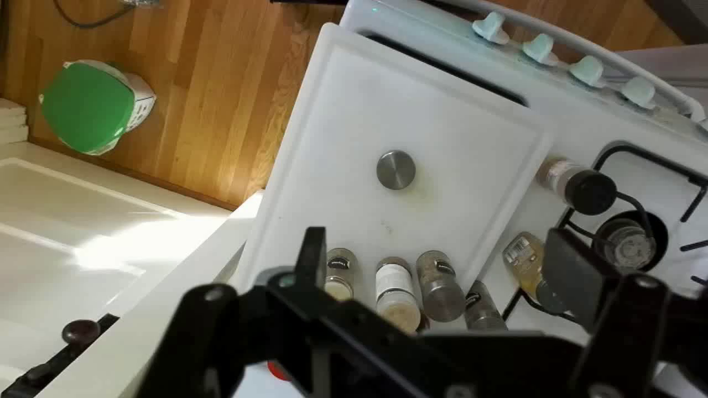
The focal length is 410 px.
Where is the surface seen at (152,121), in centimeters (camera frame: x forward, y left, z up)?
(159.1, 79.7, 31.0)

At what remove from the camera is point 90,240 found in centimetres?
115.9

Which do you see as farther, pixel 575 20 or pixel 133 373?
pixel 575 20

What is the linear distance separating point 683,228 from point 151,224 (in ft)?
4.491

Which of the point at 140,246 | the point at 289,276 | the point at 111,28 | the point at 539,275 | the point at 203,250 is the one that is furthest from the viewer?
the point at 111,28

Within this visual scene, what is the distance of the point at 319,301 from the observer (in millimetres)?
103

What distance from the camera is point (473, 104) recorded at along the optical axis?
465 millimetres

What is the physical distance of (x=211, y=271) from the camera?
921 mm

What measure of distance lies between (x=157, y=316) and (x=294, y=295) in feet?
2.403

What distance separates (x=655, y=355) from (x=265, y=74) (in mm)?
1562

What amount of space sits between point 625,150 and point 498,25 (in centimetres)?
21.7

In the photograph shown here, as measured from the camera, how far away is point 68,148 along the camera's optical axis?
5.425 ft

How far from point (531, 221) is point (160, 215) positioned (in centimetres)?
127.6

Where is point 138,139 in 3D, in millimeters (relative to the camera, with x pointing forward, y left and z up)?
(1615, 864, 243)

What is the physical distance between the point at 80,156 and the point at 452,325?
5.612 ft

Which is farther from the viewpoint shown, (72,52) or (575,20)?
(72,52)

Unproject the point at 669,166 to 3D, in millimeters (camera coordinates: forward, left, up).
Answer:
(497, -384, 42)

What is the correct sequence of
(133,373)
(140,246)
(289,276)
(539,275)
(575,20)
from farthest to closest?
(575,20), (140,246), (133,373), (539,275), (289,276)

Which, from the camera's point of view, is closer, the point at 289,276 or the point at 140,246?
the point at 289,276

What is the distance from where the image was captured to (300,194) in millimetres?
506

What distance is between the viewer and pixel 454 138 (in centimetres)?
47.7

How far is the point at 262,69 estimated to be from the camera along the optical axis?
59.17 inches

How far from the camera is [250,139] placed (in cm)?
158.6
